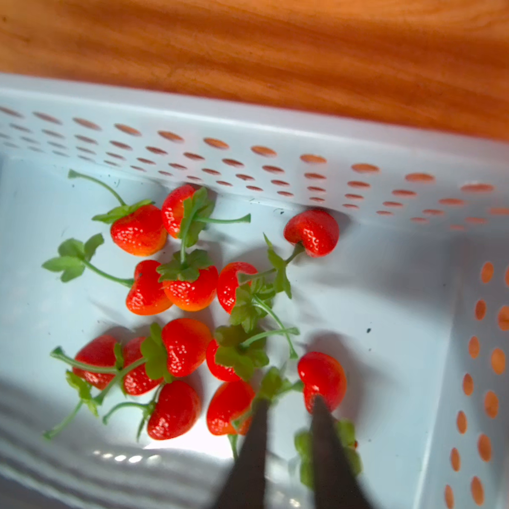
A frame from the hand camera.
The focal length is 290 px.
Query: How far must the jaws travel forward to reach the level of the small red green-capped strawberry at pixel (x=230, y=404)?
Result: Approx. 1.3 in.
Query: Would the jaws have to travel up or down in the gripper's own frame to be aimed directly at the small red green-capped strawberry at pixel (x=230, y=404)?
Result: It's down.
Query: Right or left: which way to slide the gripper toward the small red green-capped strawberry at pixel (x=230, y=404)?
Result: The small red green-capped strawberry at pixel (x=230, y=404)? left.
